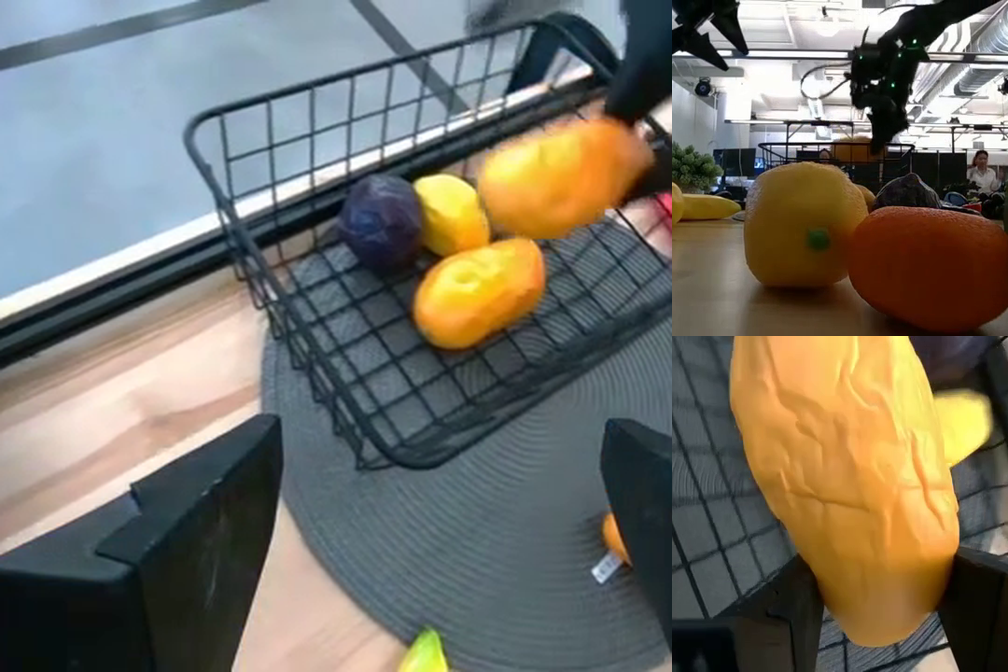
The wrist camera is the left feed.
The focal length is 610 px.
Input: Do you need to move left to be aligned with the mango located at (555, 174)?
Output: nope
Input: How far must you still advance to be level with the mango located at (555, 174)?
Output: Around 0.223 m to go.
